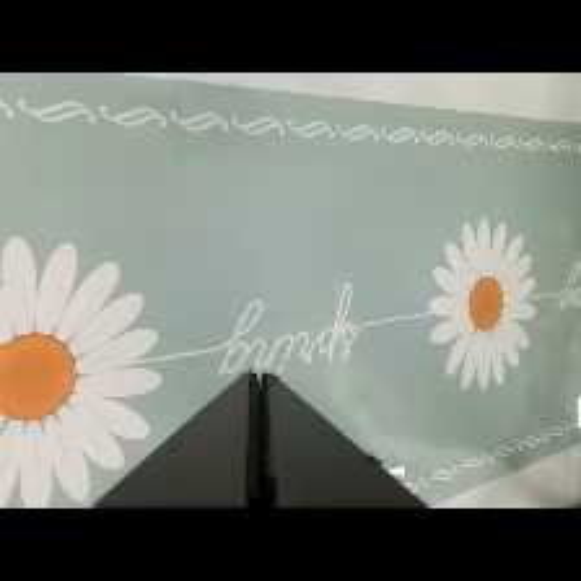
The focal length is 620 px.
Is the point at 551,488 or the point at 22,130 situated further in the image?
the point at 551,488

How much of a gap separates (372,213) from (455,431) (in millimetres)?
169

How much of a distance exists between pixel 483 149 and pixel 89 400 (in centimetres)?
31.2

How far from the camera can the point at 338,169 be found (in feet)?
1.184

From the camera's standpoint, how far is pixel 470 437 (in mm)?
445

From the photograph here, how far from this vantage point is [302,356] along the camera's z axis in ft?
1.167

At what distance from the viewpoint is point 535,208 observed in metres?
0.469

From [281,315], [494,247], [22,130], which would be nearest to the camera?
[22,130]

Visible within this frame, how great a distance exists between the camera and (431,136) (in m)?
0.402

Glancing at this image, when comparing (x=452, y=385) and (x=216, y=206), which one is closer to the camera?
(x=216, y=206)

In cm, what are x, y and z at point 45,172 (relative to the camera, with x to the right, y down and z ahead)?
(-9.7, -5.6, 26.9)

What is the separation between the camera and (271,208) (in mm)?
337

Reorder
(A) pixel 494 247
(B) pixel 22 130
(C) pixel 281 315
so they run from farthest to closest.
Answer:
1. (A) pixel 494 247
2. (C) pixel 281 315
3. (B) pixel 22 130

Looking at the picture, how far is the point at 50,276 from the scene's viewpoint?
0.896 ft

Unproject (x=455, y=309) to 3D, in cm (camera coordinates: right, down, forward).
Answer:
(12.6, 0.6, 42.6)

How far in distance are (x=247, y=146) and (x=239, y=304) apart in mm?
83

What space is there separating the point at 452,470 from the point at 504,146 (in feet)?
0.764

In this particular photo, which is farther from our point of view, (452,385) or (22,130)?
(452,385)

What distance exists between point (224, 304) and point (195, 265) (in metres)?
0.026

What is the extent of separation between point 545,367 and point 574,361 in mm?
40

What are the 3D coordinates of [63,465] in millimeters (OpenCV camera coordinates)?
(-94, 75, 282)

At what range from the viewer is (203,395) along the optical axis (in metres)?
0.321

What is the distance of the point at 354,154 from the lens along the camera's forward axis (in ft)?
1.203
